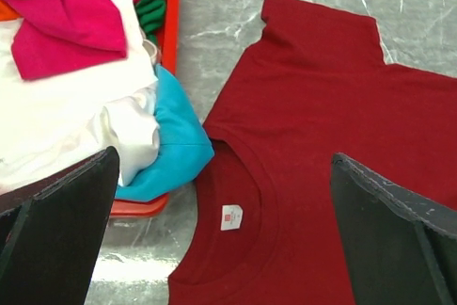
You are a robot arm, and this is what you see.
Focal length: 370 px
Q: Is the red cloth at x=310, y=94 left or right of the gripper, and by how much, in m? Roughly is fine. Count left as positive.
A: -0.10
Q: How far is the red cloth at x=310, y=94 in front of your fingers, counting only the gripper's forward direction, in m? Roughly is fine.
A: 0.25
